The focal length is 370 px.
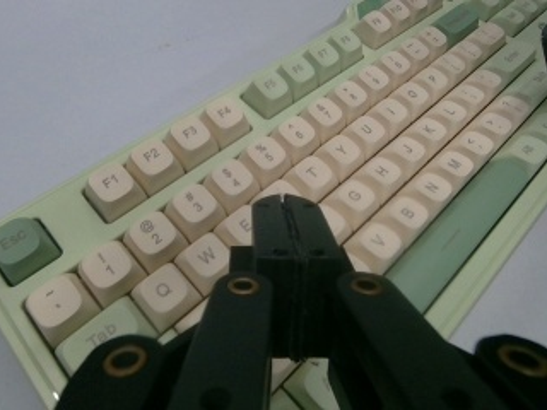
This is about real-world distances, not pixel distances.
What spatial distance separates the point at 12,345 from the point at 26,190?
0.296 ft

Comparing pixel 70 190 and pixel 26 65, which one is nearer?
pixel 70 190

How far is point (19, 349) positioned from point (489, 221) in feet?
0.586

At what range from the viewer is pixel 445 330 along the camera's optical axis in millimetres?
136

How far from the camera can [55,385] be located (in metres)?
0.107

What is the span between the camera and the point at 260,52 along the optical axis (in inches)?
9.90

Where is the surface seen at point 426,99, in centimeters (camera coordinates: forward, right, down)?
(19.2, 7.6, -5.3)

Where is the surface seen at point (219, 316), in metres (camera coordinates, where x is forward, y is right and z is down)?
(0.061, -0.009, 0.019)

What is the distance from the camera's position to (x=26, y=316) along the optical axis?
0.379ft

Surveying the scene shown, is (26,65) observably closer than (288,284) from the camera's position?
No

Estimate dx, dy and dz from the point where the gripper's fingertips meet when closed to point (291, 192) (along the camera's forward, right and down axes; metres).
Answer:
(0.037, 0.007, -0.013)

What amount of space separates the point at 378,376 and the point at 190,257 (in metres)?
0.088

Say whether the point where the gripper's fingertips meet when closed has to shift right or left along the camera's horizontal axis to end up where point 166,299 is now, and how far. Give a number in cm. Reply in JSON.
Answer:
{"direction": "left", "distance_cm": 3.6}

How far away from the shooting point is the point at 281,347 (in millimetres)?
76

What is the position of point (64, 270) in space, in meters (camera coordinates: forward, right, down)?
(0.125, -0.074, 0.023)

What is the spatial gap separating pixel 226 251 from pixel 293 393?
5.1 cm

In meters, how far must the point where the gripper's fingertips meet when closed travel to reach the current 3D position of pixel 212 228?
0.036

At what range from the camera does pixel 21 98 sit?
20.8 cm

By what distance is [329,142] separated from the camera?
167 millimetres

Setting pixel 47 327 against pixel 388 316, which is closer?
pixel 388 316

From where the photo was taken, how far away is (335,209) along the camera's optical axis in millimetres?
150

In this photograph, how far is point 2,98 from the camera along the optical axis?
0.207 metres

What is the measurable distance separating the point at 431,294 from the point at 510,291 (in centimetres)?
5.8

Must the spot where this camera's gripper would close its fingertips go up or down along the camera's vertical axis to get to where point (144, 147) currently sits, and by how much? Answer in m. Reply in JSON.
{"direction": "up", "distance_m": 0.031}

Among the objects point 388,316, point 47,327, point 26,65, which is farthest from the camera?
point 26,65

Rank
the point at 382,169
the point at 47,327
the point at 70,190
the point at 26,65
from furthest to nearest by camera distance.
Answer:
the point at 26,65 → the point at 382,169 → the point at 70,190 → the point at 47,327

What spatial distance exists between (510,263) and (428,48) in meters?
0.122
